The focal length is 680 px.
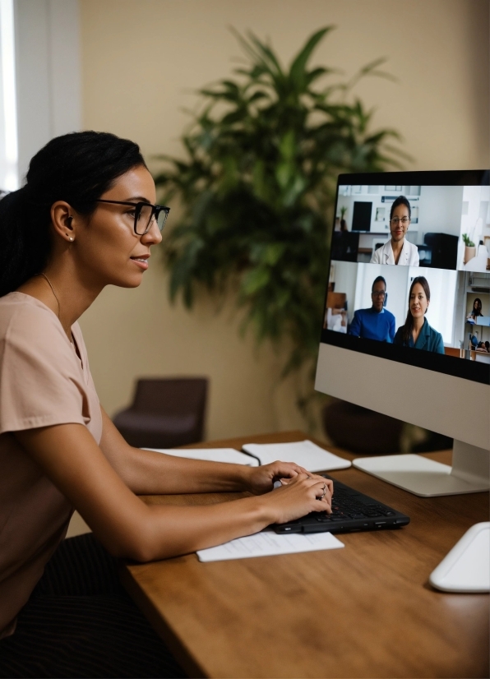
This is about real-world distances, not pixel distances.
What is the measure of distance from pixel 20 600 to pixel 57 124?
7.53 feet

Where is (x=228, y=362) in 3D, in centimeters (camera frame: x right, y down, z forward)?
(-8, 12, 336)

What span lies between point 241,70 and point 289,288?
3.01ft

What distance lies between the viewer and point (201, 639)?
2.61 ft

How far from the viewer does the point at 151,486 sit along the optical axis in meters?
1.30

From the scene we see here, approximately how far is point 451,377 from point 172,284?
73.3 inches

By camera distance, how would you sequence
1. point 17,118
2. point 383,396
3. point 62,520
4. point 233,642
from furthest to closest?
point 17,118
point 383,396
point 62,520
point 233,642

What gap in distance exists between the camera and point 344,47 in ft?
10.6

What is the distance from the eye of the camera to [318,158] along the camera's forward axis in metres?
2.90

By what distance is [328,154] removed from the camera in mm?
2861

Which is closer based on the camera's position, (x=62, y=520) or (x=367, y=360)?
(x=62, y=520)

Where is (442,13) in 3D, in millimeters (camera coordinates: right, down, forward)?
(939, -1549, 3213)

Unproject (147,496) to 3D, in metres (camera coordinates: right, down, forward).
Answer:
(-0.19, 0.30, 1.29)

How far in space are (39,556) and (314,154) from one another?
86.4 inches

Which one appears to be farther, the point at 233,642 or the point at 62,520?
the point at 62,520

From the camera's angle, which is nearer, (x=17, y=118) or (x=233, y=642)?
(x=233, y=642)

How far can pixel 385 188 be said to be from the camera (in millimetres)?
1389

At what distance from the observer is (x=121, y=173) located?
119 centimetres

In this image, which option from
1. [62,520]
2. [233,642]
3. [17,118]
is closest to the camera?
[233,642]

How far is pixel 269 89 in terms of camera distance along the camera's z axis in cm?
323

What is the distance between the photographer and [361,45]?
10.6ft

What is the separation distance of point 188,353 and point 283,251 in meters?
0.76

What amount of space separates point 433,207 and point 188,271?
5.71ft
